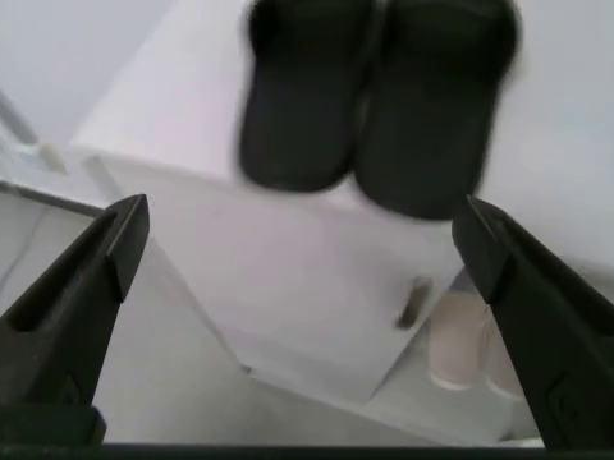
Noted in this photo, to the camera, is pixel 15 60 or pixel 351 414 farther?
pixel 351 414

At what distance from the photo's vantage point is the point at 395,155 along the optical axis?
0.266 metres

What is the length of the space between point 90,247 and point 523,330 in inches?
3.99

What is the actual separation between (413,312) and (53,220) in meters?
1.228

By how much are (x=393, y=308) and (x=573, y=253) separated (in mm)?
164

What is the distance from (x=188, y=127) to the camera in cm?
30.3

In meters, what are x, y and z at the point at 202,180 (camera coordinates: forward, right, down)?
(0.284, -0.073, -0.034)

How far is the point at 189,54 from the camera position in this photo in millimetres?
347

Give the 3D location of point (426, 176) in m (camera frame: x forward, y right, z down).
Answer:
(0.258, 0.072, -0.032)

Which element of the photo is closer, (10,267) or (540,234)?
(540,234)

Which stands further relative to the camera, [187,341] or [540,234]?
[187,341]

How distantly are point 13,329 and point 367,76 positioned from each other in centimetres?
28.2

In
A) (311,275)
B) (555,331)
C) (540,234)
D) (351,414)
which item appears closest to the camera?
(555,331)

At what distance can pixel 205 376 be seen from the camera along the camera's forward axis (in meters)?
1.024

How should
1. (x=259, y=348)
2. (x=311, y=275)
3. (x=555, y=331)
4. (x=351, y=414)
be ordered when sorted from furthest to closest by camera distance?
1. (x=351, y=414)
2. (x=259, y=348)
3. (x=311, y=275)
4. (x=555, y=331)

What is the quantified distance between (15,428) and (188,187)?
250 mm

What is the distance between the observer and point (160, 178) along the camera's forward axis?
295 millimetres

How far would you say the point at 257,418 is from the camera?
98.3 centimetres

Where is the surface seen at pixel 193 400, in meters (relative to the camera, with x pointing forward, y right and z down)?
(1.000, -0.279, 0.419)

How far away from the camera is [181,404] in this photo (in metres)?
0.996

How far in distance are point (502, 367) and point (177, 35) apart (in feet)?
2.042

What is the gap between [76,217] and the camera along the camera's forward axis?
3.999 ft

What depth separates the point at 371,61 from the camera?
0.993ft
